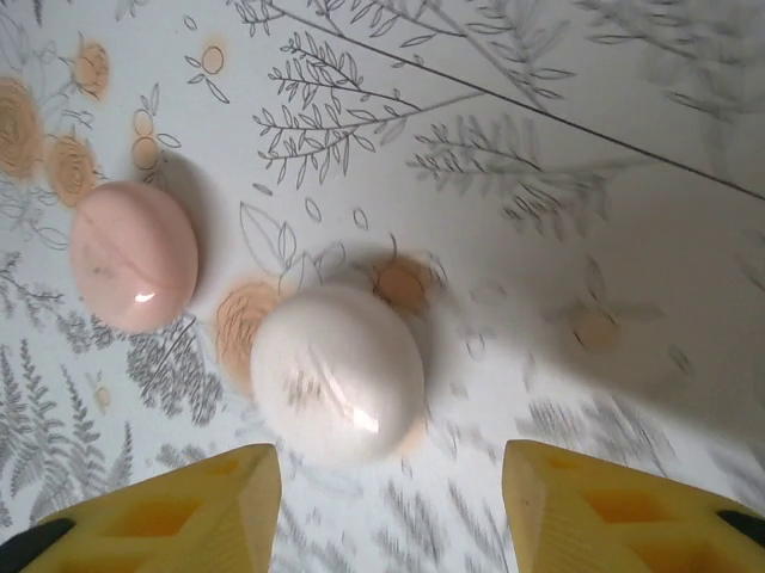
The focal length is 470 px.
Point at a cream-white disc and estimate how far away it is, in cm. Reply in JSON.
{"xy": [337, 387], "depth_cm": 11.4}
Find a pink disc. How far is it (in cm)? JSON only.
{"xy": [133, 253], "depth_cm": 13.9}
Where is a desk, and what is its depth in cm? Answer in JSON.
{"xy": [622, 143], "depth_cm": 9.9}
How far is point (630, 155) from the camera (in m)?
0.099
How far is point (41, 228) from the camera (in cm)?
19.3
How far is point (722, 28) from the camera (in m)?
0.089
